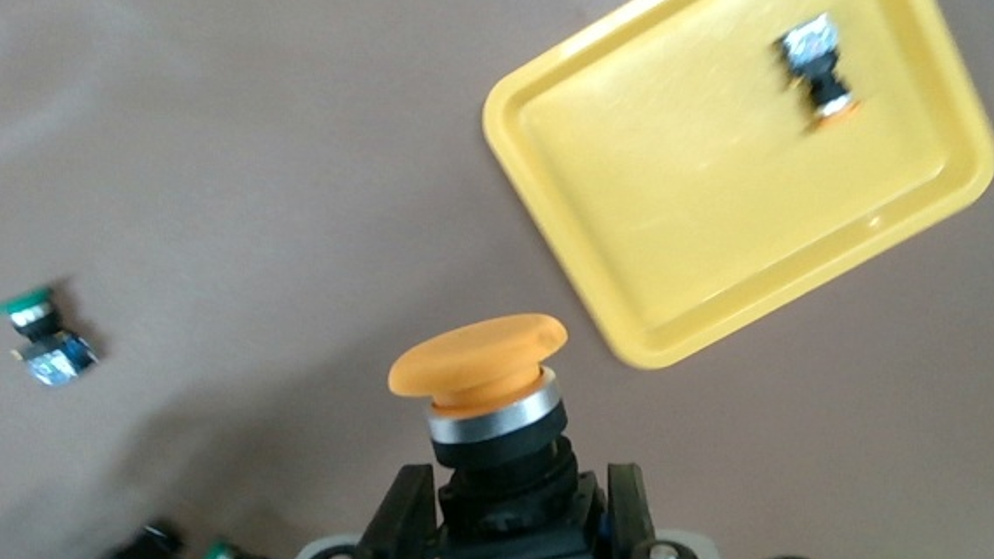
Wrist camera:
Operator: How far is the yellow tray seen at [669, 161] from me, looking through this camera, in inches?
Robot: 21.3
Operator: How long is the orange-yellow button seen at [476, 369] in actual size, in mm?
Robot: 36
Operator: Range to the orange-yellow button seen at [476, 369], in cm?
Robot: 13.3
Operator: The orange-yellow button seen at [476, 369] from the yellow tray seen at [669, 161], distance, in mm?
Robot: 431
